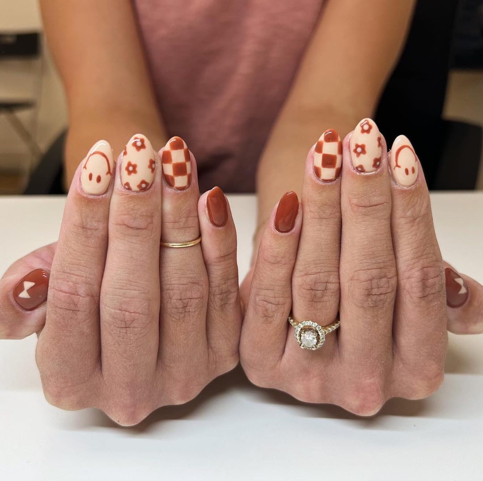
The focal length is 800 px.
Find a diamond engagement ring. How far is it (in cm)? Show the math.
Pixel: (311, 332)
Edges: (294, 333), (340, 324)
Size in the image = √((340 − 294)² + (333 − 324)²) = 47 px
Real size ≈ 1.6 cm
Distance = focal length × real size ÷ size in the image = 800 × 1.6 ÷ 47 = 27.2 cm
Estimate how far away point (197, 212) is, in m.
0.263
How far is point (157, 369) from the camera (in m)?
0.274
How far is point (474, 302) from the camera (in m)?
0.284
